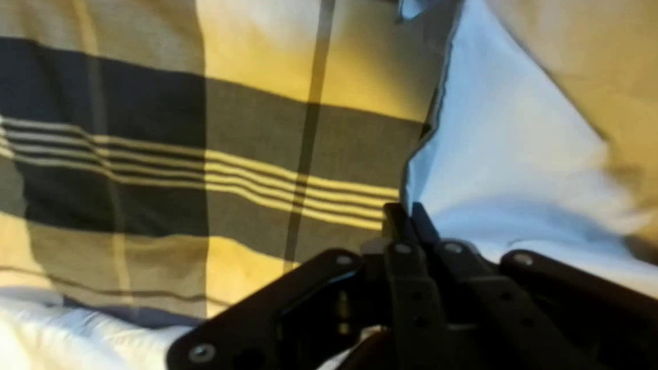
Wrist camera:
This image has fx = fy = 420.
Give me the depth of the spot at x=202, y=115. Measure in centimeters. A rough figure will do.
31 cm
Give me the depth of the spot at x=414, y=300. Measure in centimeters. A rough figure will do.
10 cm
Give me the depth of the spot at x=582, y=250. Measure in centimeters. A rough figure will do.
30 cm
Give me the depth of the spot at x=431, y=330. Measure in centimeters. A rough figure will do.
9 cm
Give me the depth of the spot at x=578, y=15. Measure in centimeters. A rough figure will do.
24 cm
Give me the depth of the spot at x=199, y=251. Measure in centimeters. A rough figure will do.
39 cm
